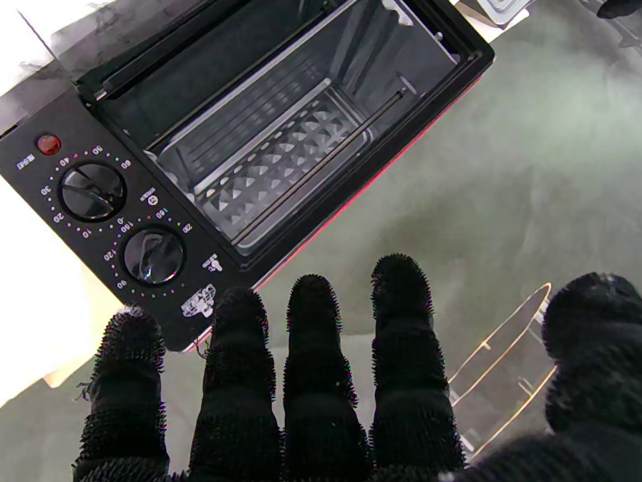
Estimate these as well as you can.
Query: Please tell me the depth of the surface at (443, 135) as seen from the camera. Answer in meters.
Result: roughly 0.82 meters
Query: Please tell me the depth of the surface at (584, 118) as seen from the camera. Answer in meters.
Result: roughly 0.91 meters
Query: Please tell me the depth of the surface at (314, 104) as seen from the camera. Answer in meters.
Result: roughly 0.48 meters
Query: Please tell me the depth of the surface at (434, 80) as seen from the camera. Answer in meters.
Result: roughly 0.35 meters
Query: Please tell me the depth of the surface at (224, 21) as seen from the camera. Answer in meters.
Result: roughly 0.30 meters
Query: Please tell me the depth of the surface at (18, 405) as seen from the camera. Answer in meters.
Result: roughly 0.52 meters
